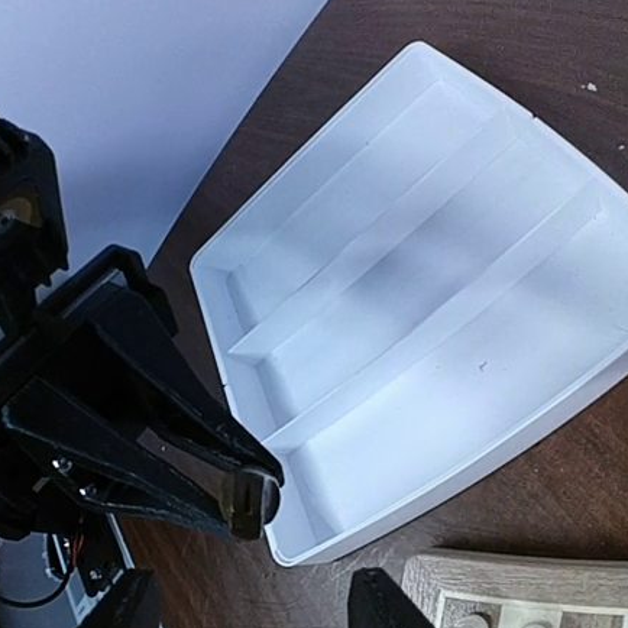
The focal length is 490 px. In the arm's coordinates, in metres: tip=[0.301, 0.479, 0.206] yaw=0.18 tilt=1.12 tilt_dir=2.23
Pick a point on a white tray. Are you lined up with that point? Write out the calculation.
White tray: pixel (439, 284)
Where the gripper would land, going straight down: (491, 567)
Offset right in the image: about -0.006 m
Offset up in the image: about 0.170 m
Image right, in the arm's axes = (cos(yaw), sin(yaw)) = (cos(0.18), sin(0.18)) = (0.984, 0.179)
Image up, in the arm's axes = (-sin(yaw), cos(yaw)) = (-0.179, 0.984)
Move = offset right * image right + offset up * image up = -0.006 * (0.984, 0.179) + 0.170 * (-0.179, 0.984) = (-0.036, 0.166) m
Target = tip + move = (0.301, 0.479) + (-0.036, 0.166) = (0.265, 0.645) m
Length of the move = sqrt((-0.036)^2 + 0.166^2) = 0.170 m
Lined up (within 0.02 m)? 0.170 >= 0.02, so no
